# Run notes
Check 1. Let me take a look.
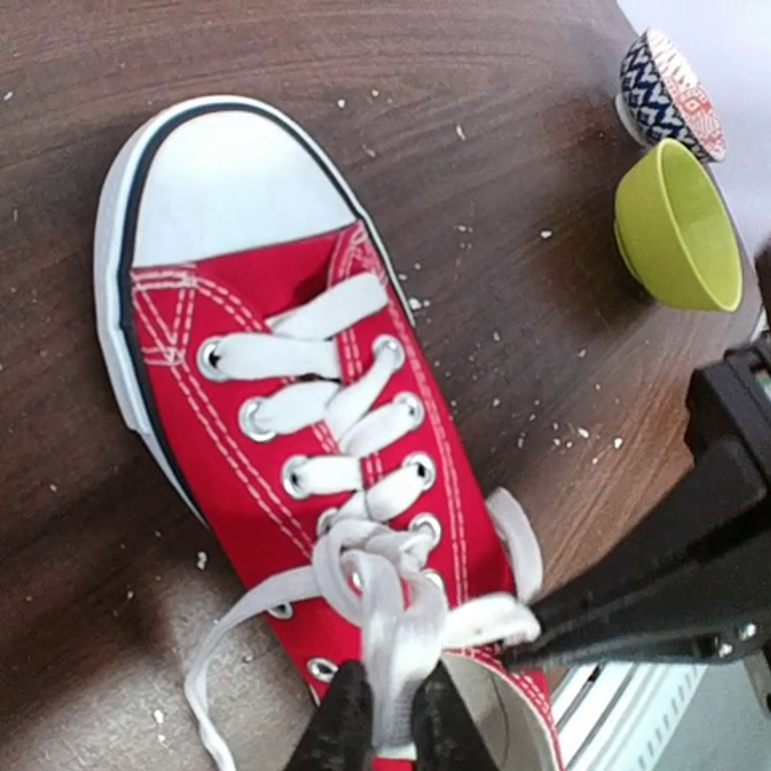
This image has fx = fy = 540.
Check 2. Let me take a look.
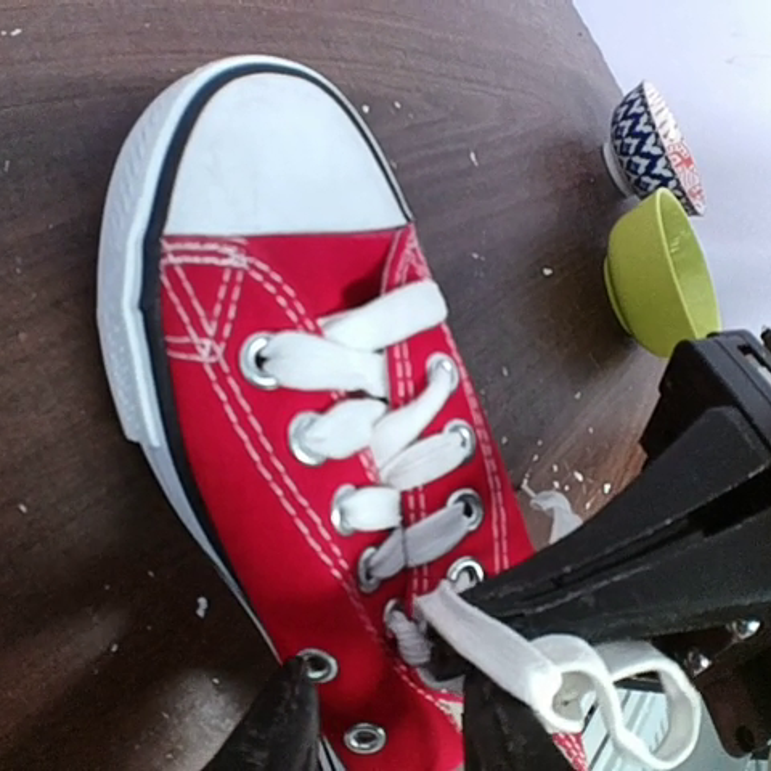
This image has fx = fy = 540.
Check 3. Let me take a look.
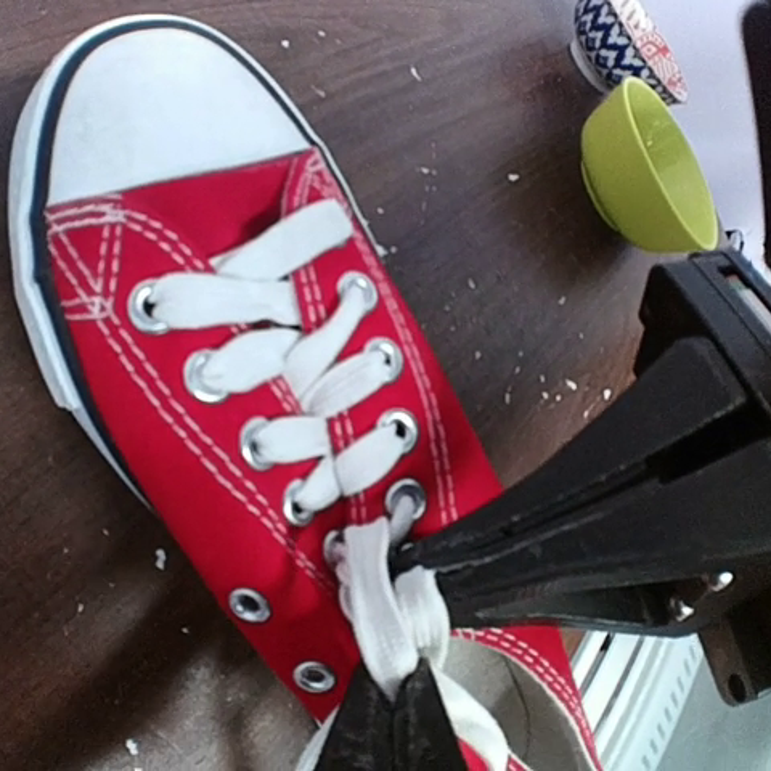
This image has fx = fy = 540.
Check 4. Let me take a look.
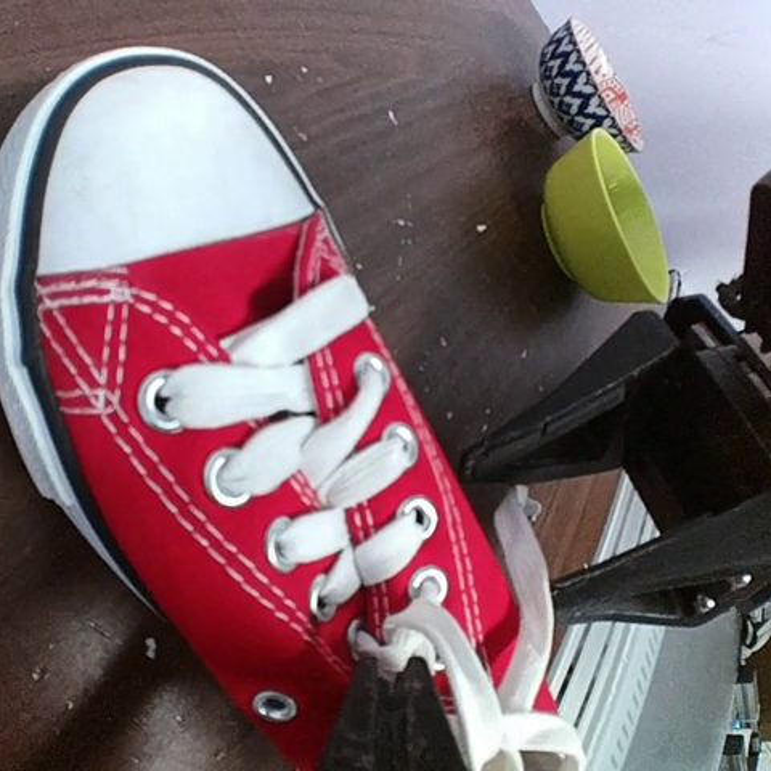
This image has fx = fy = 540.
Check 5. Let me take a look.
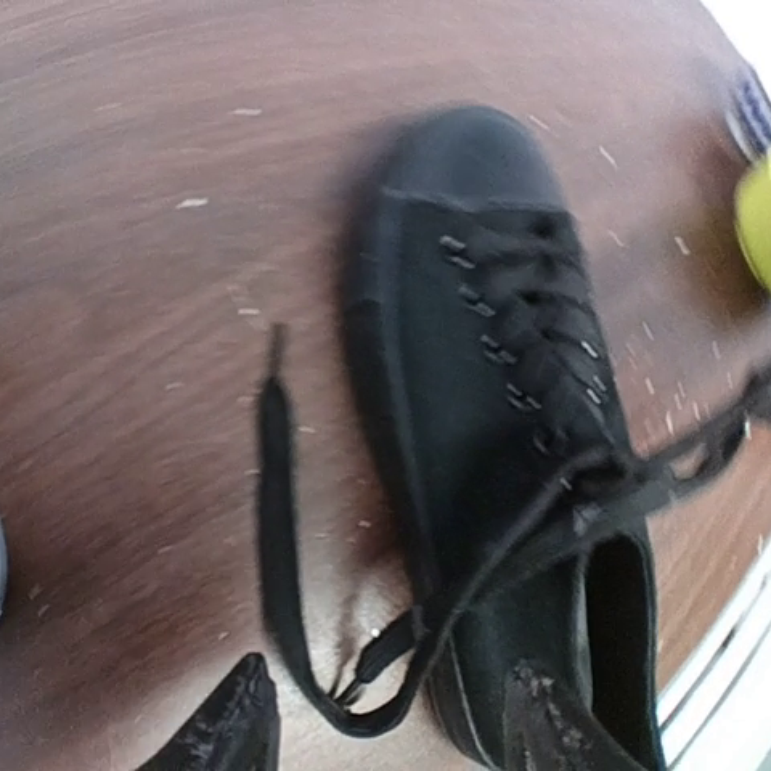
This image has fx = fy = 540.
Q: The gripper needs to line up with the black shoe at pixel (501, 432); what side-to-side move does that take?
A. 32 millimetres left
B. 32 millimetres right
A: B. 32 millimetres right
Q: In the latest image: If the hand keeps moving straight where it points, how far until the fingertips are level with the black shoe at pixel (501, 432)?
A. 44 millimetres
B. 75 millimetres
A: B. 75 millimetres
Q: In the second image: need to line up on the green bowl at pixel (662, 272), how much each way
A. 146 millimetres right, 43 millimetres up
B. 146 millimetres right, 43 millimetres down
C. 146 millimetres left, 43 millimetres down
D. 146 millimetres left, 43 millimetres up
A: A. 146 millimetres right, 43 millimetres up
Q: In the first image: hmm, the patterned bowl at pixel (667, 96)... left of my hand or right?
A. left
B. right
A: B. right
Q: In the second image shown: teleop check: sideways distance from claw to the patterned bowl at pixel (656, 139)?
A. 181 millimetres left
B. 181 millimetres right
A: B. 181 millimetres right
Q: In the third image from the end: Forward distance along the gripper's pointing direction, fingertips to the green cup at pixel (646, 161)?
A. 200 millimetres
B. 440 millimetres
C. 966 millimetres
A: A. 200 millimetres
